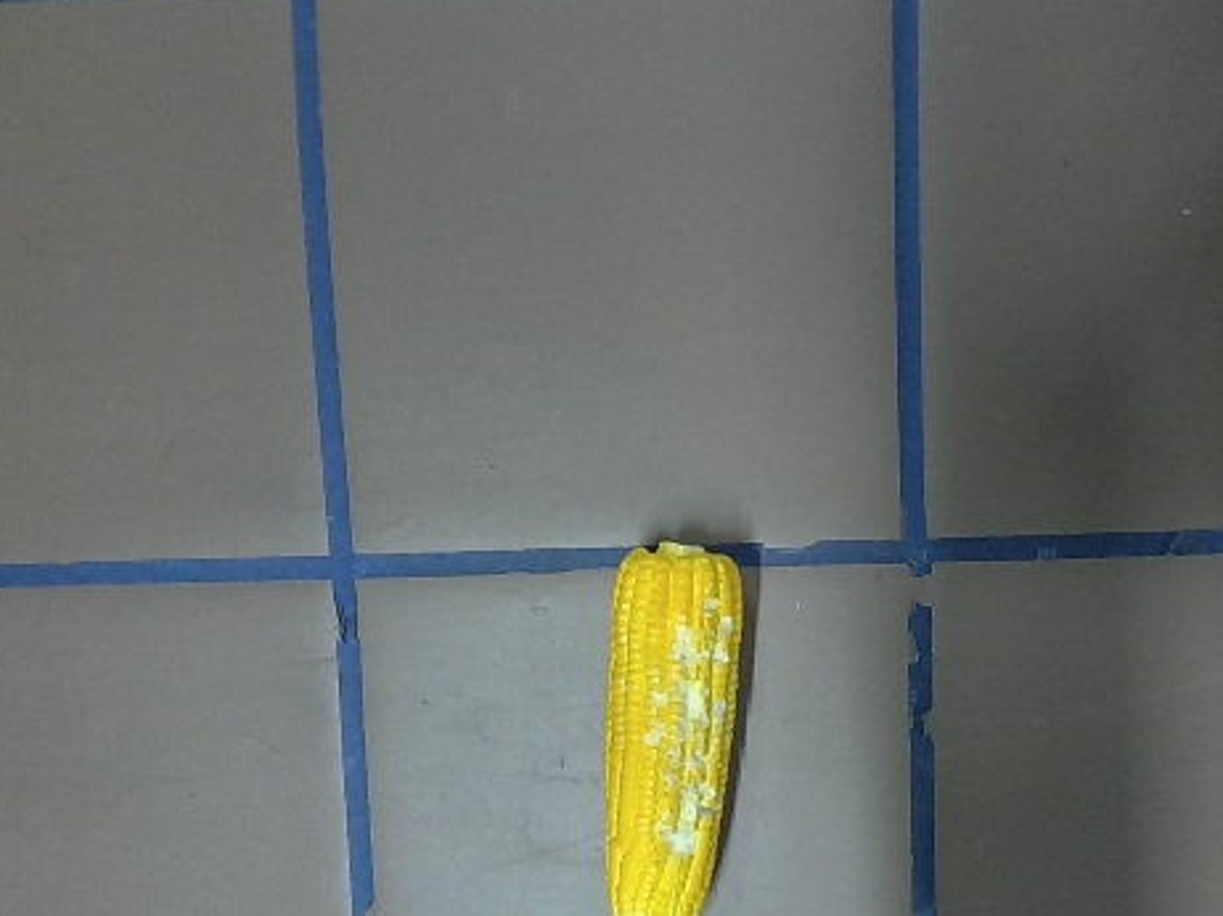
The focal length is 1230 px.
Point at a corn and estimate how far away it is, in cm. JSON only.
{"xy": [673, 687], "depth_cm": 46.1}
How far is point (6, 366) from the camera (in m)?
0.506
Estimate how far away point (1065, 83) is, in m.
0.480
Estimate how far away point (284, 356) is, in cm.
50.2
